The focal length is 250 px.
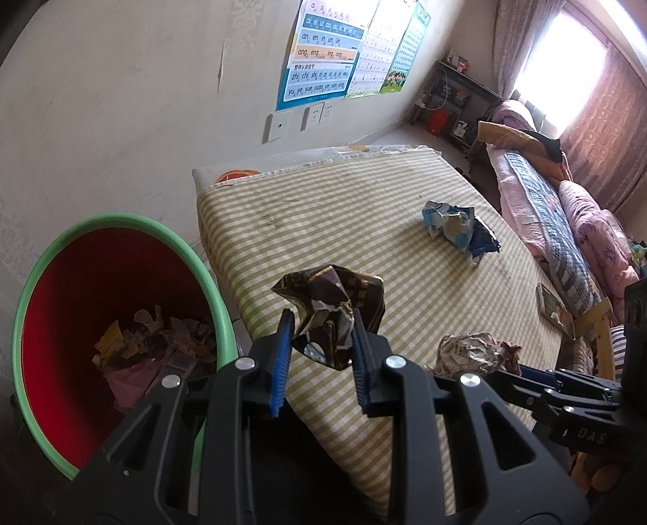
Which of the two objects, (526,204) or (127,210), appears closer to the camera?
(127,210)

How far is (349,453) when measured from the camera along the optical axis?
144 mm

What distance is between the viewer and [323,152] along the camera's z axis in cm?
38.3

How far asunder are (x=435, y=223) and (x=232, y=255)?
0.855ft

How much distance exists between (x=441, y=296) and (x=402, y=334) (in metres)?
0.080

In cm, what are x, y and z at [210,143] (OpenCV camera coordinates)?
(-24.3, -24.0, 46.8)

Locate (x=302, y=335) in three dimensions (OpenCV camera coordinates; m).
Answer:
(-0.009, 0.038, 0.112)

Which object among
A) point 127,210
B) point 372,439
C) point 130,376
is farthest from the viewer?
point 127,210

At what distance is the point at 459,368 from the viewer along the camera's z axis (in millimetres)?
142

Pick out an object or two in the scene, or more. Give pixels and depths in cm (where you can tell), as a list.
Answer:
- red bin [37,307]
- bench [324,218]: 29.0 cm
- dark crumpled wrapper [336,307]: 11.1 cm

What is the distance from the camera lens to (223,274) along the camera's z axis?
234mm

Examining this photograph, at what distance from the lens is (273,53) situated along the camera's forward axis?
0.418 meters

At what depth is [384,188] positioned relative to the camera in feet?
1.188

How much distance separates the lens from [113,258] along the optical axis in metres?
0.199

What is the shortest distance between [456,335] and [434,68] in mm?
2419

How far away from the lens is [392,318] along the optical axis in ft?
0.761

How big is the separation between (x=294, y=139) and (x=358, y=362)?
789 millimetres

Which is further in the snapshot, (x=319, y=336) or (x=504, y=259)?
(x=504, y=259)
